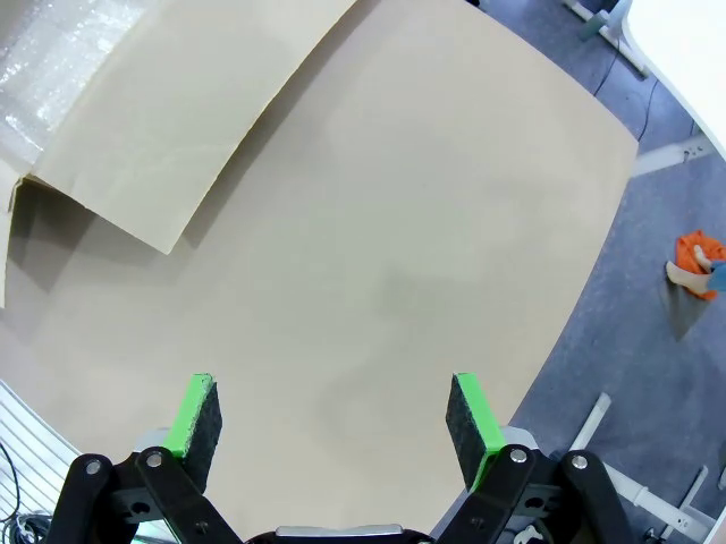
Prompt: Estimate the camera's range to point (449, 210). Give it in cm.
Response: around 35.1 centimeters

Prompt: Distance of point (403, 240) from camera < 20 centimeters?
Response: nope

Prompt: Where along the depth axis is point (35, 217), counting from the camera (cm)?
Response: around 30.3 centimeters

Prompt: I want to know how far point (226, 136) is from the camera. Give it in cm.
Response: around 29.1 centimeters

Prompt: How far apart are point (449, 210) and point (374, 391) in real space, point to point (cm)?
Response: around 17.0 centimeters

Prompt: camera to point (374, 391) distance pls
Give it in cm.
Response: around 34.3 centimeters

